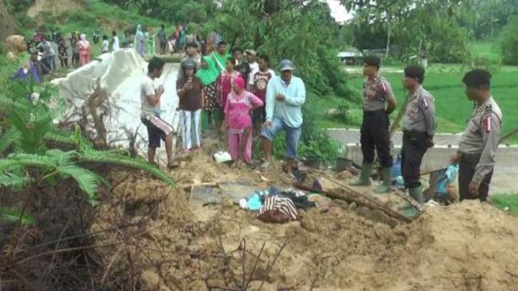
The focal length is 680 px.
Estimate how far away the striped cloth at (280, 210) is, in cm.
609.8
